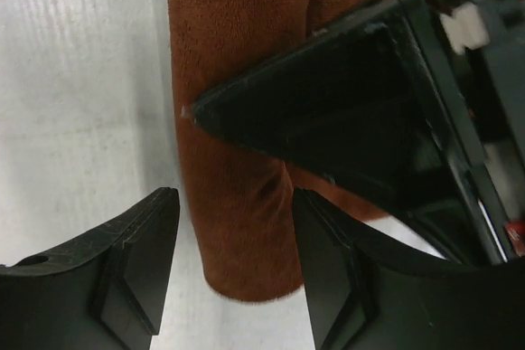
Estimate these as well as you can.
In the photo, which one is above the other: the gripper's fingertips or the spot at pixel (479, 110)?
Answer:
the spot at pixel (479, 110)
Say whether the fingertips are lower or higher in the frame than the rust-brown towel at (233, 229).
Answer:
higher
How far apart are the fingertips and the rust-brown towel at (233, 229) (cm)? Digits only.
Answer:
2.0
